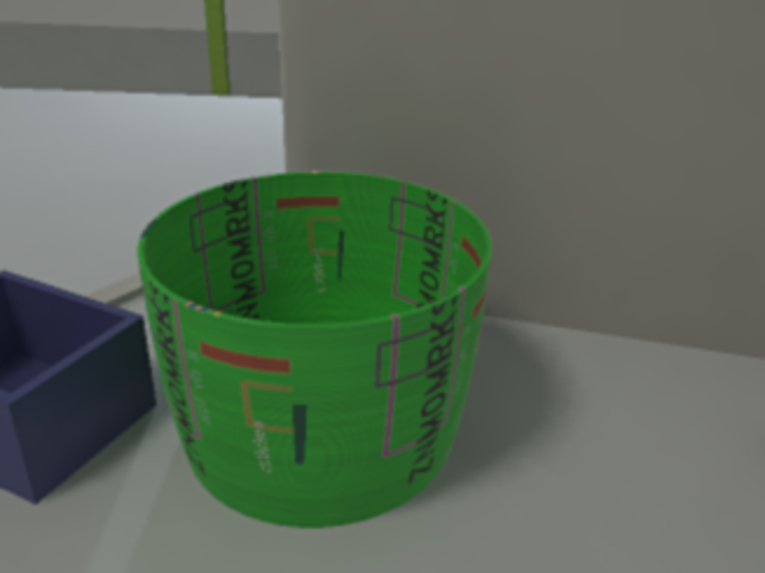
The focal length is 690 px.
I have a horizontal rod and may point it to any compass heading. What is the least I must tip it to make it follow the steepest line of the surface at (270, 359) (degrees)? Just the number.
89

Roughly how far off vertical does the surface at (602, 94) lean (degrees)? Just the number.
0

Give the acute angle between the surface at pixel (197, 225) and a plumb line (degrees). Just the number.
1

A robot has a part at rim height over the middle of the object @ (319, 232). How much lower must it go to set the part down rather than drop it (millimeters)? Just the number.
81

